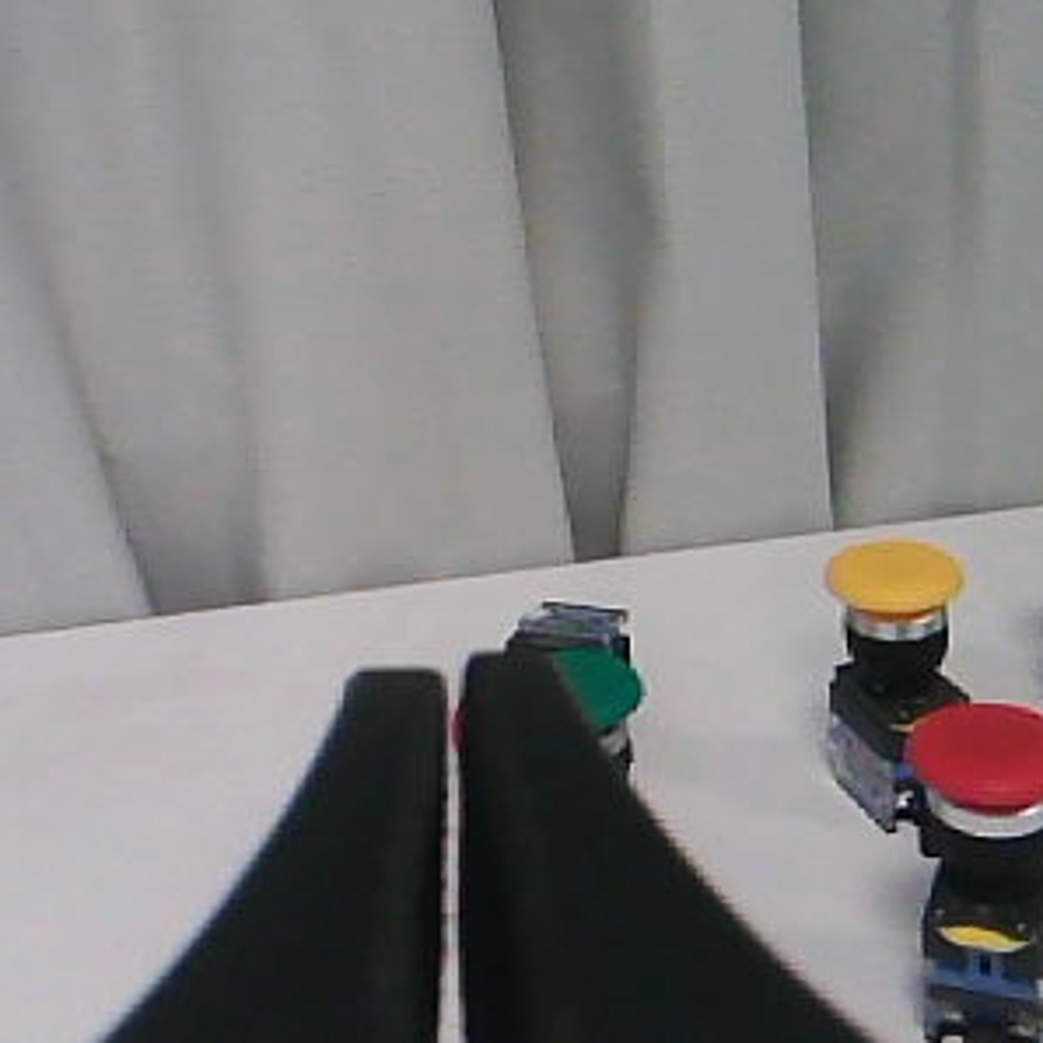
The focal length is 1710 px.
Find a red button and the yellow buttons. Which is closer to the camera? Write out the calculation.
Red button: pixel (988, 764), depth: about 39.8 cm
Yellow buttons: pixel (890, 579), depth: about 48.6 cm
Comparison: 39.8 < 48.6
Closer: red button
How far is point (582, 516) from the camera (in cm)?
70.4
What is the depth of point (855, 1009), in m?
0.44
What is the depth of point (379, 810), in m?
0.09
